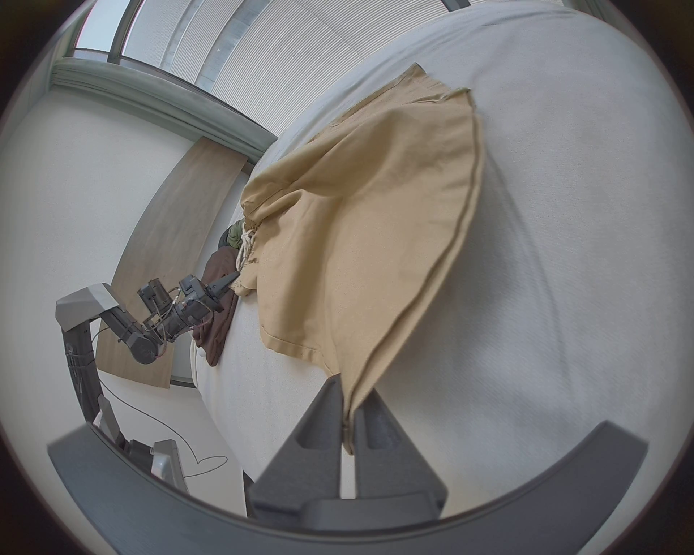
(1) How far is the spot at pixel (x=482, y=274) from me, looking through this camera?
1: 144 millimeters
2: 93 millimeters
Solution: 2: 93 millimeters
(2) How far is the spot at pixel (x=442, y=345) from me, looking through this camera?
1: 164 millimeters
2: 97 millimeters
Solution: 2: 97 millimeters
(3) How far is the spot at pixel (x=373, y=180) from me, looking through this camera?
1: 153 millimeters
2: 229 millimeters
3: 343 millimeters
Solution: 1: 153 millimeters
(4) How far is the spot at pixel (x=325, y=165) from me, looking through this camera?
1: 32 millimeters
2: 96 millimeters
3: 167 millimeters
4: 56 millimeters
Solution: 3: 167 millimeters
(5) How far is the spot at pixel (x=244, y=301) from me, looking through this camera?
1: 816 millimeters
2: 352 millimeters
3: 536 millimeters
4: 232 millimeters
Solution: 2: 352 millimeters
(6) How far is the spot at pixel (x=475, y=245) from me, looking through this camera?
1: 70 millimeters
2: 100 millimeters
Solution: 2: 100 millimeters
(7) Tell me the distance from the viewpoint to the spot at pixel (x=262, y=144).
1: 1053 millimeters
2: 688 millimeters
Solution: 1: 1053 millimeters
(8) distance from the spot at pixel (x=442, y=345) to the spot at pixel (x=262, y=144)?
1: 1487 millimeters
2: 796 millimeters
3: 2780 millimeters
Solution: 1: 1487 millimeters
